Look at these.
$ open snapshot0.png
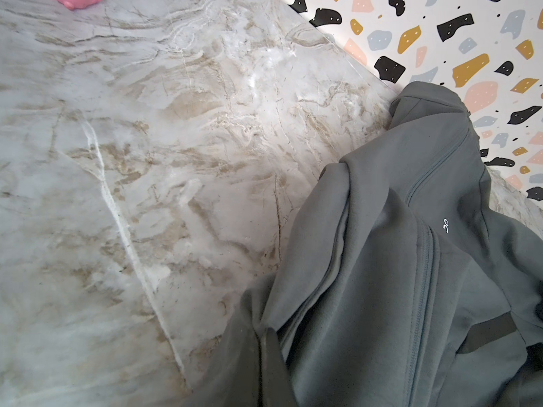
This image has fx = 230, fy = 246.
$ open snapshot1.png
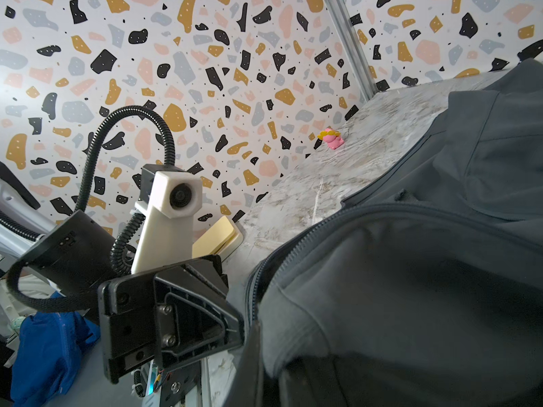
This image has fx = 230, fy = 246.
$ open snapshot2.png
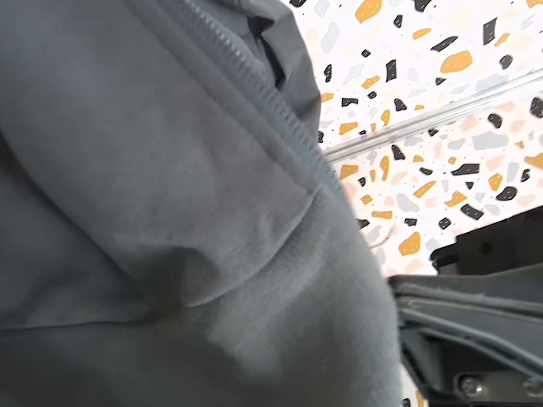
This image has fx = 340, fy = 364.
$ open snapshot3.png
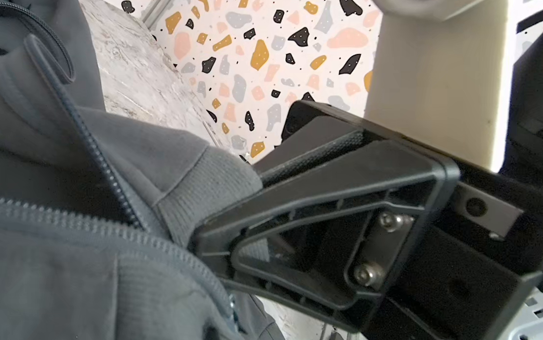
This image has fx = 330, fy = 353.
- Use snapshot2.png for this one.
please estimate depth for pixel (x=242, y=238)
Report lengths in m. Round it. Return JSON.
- {"value_m": 0.09}
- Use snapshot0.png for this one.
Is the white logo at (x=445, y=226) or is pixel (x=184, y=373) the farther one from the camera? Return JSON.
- {"value": "white logo at (x=445, y=226)"}
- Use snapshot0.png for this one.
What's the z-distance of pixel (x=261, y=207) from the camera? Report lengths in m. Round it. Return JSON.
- {"value_m": 0.23}
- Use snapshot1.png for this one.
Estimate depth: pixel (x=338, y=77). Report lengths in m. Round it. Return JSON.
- {"value_m": 0.72}
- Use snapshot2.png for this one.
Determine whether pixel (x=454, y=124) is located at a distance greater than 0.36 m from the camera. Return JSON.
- {"value": true}
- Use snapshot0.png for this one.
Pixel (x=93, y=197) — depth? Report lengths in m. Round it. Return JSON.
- {"value_m": 0.17}
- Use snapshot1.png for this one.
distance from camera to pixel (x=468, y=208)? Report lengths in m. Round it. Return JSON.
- {"value_m": 0.26}
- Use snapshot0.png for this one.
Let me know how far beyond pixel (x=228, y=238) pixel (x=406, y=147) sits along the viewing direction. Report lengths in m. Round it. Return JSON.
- {"value_m": 0.06}
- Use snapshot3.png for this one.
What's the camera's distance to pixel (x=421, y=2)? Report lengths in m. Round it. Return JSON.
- {"value_m": 0.11}
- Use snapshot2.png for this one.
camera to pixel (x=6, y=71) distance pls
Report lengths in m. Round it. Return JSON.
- {"value_m": 0.09}
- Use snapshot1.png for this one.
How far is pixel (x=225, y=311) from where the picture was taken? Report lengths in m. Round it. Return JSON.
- {"value_m": 0.14}
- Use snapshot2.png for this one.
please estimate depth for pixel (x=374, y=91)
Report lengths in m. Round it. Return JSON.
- {"value_m": 0.81}
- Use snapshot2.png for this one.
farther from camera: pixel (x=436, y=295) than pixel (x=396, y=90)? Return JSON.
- {"value": false}
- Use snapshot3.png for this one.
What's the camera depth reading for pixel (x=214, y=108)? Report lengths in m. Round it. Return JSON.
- {"value_m": 0.80}
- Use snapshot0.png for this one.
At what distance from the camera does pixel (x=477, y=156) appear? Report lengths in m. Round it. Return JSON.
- {"value_m": 0.35}
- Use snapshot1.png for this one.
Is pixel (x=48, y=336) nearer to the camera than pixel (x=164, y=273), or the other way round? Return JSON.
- {"value": "pixel (x=164, y=273)"}
